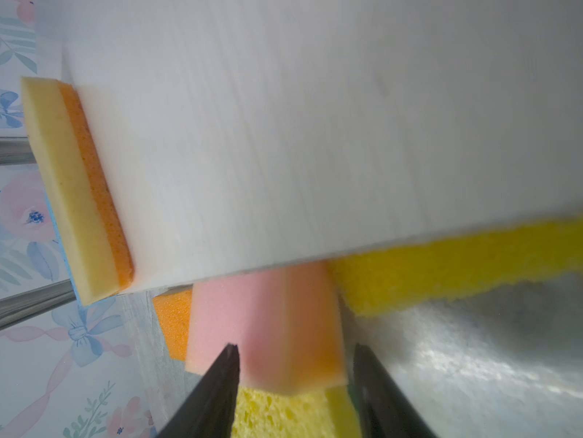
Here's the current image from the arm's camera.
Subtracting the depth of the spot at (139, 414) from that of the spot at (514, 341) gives -527 mm.
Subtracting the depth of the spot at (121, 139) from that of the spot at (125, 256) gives 31 mm.
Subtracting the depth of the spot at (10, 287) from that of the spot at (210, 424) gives -436 mm.
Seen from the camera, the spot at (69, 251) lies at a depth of 143 mm.
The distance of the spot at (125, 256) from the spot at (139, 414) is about 698 mm.
